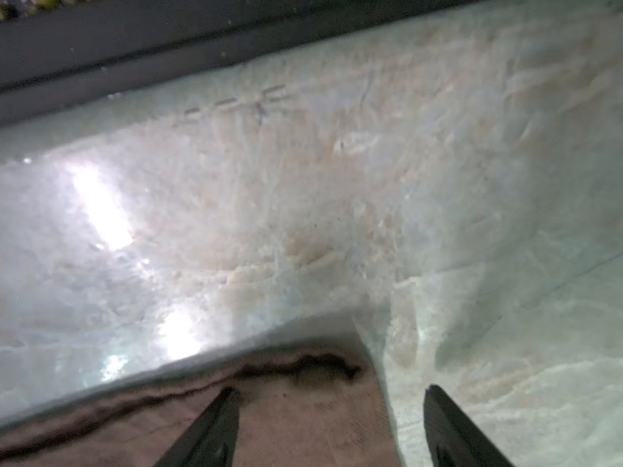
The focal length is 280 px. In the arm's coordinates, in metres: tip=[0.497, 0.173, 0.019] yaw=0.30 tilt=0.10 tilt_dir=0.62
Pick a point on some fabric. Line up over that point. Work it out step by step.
Fabric: at (313, 430)
Going straight down, the gripper lands at: (327, 391)
Offset right in the picture ≈ -0.005 m
Offset up in the picture ≈ -0.020 m
Picture right, in the arm's axes = (cos(yaw), sin(yaw)) = (cos(0.30), sin(0.30)) = (0.955, 0.296)
Picture up, in the arm's axes = (-sin(yaw), cos(yaw)) = (-0.296, 0.955)
Move = offset right · picture right + offset up · picture up = -0.005 · (0.955, 0.296) + (-0.020) · (-0.296, 0.955) = (0.001, -0.021) m
Target = tip + move = (0.497, 0.173) + (0.001, -0.021) = (0.498, 0.152) m
Length of the move = √(0.001² + (-0.021)²) = 0.021 m
Lined up already (within 0.02 m)? 0.021 ≥ 0.02, so no
